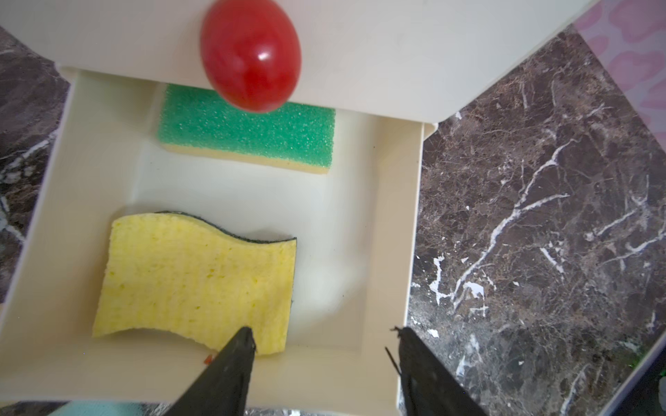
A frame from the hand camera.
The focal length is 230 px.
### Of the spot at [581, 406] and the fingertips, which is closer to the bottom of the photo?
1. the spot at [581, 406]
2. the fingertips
1

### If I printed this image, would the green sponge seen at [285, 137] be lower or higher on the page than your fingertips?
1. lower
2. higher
2

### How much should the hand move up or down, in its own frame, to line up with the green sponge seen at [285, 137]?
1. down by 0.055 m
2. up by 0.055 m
2

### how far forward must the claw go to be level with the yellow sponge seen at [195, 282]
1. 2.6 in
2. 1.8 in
2

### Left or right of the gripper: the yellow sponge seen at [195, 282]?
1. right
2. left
2

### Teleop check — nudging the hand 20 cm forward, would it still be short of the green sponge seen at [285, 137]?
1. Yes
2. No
2

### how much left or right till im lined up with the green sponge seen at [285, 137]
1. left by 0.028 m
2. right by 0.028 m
1

